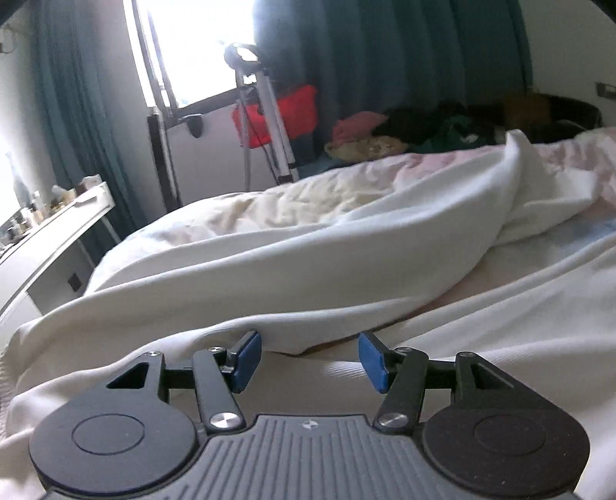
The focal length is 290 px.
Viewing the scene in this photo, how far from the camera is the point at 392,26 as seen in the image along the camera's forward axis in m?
1.068

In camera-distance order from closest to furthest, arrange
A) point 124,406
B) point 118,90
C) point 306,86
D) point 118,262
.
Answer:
point 124,406 → point 118,262 → point 306,86 → point 118,90

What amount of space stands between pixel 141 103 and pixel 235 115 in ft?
2.360

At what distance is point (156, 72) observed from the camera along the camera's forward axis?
1.224 meters

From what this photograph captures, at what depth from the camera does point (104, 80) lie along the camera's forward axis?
107.8cm

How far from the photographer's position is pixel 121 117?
4.091 ft

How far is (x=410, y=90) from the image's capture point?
49.91 inches

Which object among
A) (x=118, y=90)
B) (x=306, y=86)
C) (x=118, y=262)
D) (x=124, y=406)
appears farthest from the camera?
(x=118, y=90)

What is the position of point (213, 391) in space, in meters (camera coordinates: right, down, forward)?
(-0.028, 0.035, 0.074)

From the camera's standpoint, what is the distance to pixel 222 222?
0.408 meters

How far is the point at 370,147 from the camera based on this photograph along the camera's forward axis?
43.39 inches

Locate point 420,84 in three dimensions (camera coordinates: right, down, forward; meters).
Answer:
(0.595, -0.998, 1.248)

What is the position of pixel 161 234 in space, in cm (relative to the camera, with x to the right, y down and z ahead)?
(-24.4, -5.6, 42.4)

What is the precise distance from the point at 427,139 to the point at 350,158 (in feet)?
1.127

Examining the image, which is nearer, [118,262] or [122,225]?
[118,262]

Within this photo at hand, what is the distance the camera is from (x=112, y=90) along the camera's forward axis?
1.137 meters

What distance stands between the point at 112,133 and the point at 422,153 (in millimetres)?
1669

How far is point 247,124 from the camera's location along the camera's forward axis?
970mm

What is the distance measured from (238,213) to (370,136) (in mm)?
965

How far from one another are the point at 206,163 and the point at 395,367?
5.278 ft

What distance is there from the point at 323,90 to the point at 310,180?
107.8 cm

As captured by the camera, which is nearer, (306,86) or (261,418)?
(261,418)

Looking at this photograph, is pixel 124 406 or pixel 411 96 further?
pixel 411 96
